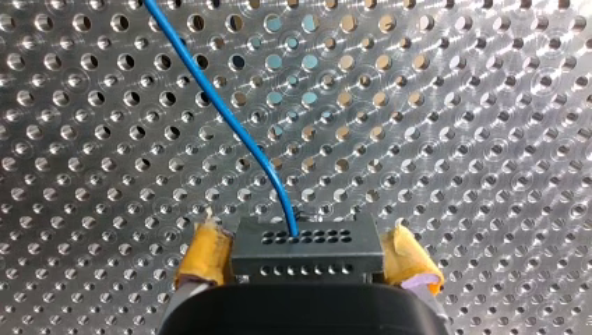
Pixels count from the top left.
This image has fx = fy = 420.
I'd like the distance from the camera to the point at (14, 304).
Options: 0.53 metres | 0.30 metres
0.30 metres

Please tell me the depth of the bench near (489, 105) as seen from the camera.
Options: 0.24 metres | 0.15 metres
0.24 metres

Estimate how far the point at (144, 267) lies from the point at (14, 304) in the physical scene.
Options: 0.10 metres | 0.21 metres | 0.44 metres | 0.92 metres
0.10 metres

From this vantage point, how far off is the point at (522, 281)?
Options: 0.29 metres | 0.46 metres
0.29 metres

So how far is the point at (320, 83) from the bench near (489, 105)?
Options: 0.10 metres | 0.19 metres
0.10 metres

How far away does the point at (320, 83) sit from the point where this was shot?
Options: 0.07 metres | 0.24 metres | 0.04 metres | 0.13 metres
0.24 metres

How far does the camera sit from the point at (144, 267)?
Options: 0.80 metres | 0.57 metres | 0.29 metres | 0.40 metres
0.29 metres

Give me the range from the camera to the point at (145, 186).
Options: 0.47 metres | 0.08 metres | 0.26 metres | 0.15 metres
0.26 metres

